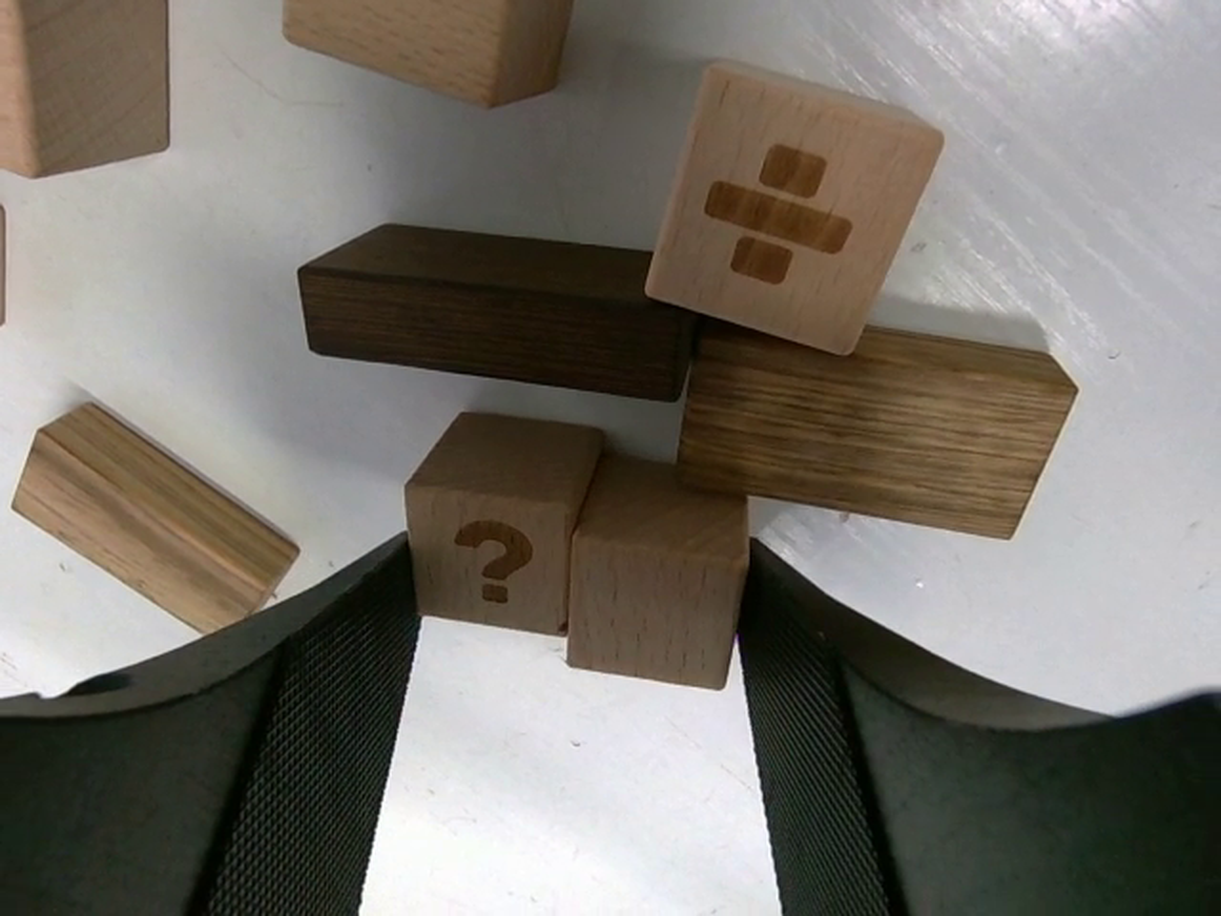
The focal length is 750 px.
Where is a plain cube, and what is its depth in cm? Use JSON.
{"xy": [659, 548], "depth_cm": 12.2}
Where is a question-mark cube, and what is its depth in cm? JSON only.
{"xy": [498, 491], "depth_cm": 12.7}
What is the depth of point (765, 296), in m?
0.100
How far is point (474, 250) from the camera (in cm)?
12.2
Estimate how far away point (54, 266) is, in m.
0.153
